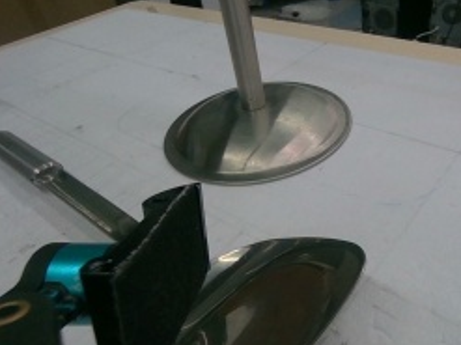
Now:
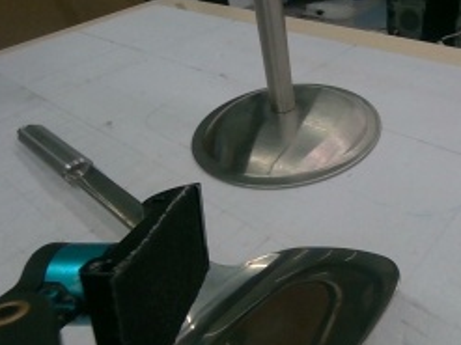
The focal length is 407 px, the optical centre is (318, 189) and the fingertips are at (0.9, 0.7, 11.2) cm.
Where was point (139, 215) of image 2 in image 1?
[113, 215]
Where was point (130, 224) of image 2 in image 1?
[101, 225]
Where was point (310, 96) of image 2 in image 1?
[284, 93]
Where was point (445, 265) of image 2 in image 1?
[414, 251]
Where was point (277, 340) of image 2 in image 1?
[250, 329]
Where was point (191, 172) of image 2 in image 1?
[163, 172]
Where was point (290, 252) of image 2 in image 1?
[261, 245]
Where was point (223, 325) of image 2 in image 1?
[196, 317]
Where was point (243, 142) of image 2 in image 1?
[216, 141]
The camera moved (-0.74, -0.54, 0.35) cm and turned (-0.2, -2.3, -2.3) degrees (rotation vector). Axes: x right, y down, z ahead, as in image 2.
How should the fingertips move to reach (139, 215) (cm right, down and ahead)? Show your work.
In image 1: (113, 215)
Lens distortion: small
Without the rotation = (113, 215) rotated by (0.2, 2.3, 2.3) degrees = (132, 205)
Parallax in y = 205 - 215 = -10 px
Pixels from centre = 205 - 189 = 16 px
Depth = (focal length · move down - pixels from centre · move ahead) / parallax = (407 · (-0.54) - 16 · 0.35) / (-10) = (-219.78 - 5.6) / (-10) = -225.38 / (-10) = 22.5 cm
Right of the camera = (x - centre x) · depth / focal length = (139 - 318) · 22.5 / 407 = -9.9 cm
Down from the camera = (y - centre y) · depth / focal length = (215 - 189) · 22.5 / 407 = 1.4 cm
From the fingertips = (right, down, depth) - fingertips = (-9.9, 1.4, 22.5) - (0.9, 0.7, 11.2) = (-10.8, 0.7, 11.3) cm
If I closed now, would that point be between the fingertips? no
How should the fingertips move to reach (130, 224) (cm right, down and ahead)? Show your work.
In image 1: (101, 225)
Lens distortion: small
Without the rotation = (101, 225) rotated by (0.2, 2.3, 2.3) degrees = (120, 215)
Parallax in x = 120 - 130 = -10 px
Pixels from centre = 120 - 318 = -198 px
Depth = (focal length · move right - pixels from centre · move ahead) / parallax = (407 · (-0.74) - (-198) · 0.35) / (-10) = (-301.18 - (-69.3)) / (-10) = -231.88 / (-10) = 23.2 cm
Right of the camera = (x - centre x) · depth / focal length = (130 - 318) · 23.2 / 407 = -10.7 cm
Down from the camera = (y - centre y) · depth / focal length = (224 - 189) · 23.2 / 407 = 2.0 cm
From the fingertips = (right, down, depth) - fingertips = (-10.7, 2.0, 23.2) - (0.9, 0.7, 11.2) = (-11.6, 1.3, 12.0) cm
If I closed now, would that point be between the fingertips? no
